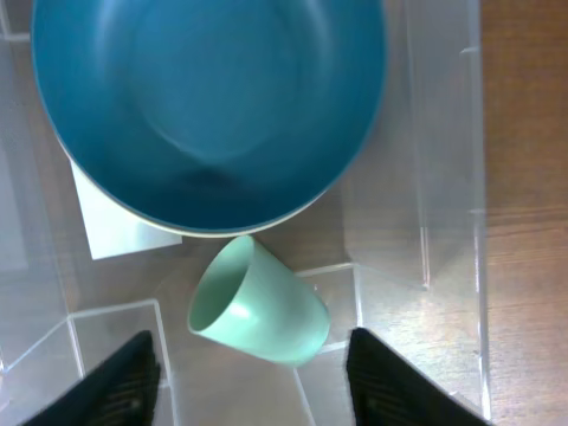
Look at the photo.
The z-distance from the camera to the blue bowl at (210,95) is 284 millimeters.
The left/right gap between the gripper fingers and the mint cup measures 3 millimeters right.
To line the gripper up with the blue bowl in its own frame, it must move 26 millimeters up.
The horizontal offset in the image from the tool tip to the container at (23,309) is 182 millimeters left.
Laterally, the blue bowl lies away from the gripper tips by 34 millimeters left.
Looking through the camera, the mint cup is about 267 millimeters away.
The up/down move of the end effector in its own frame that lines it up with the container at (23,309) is 126 millimeters down.
